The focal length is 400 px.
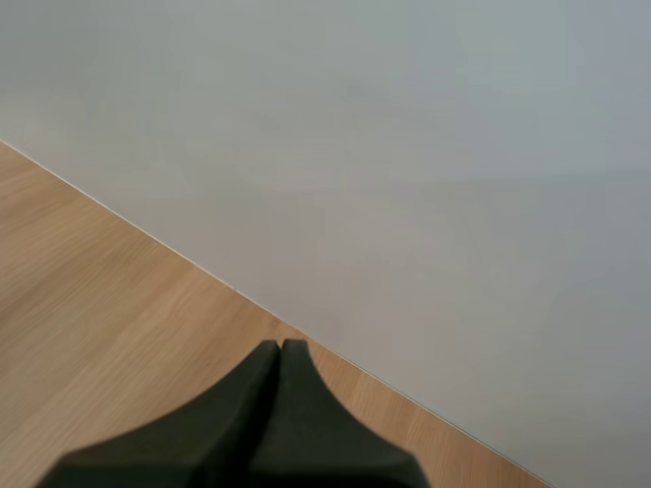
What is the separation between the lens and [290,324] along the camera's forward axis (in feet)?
1.753

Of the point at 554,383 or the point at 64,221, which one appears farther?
the point at 64,221

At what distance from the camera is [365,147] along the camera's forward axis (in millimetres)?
333

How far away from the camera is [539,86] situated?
255 millimetres

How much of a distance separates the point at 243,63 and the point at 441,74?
0.544 ft

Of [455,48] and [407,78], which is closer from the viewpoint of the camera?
[455,48]

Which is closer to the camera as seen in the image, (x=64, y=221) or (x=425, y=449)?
(x=425, y=449)

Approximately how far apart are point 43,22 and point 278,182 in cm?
29.2

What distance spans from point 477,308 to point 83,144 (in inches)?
19.92

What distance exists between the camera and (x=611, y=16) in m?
0.221

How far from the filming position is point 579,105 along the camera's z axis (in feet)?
0.827

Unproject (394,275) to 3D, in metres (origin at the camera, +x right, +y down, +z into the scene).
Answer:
(0.068, 0.028, 0.404)

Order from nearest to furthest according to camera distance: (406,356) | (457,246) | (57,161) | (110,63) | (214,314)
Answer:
1. (457,246)
2. (110,63)
3. (406,356)
4. (214,314)
5. (57,161)

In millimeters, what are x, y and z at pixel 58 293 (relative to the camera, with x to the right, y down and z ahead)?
(-315, 53, 456)

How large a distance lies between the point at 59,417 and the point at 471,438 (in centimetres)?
47.6

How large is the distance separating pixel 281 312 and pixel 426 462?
0.257 metres

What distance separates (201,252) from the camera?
52.4 cm

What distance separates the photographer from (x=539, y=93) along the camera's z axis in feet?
0.843

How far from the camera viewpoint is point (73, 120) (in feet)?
1.556

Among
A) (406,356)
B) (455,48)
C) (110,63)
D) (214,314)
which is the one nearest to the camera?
(455,48)

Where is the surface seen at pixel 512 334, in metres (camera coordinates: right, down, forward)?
(0.182, 0.086, 0.388)

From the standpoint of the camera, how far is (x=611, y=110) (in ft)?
0.808
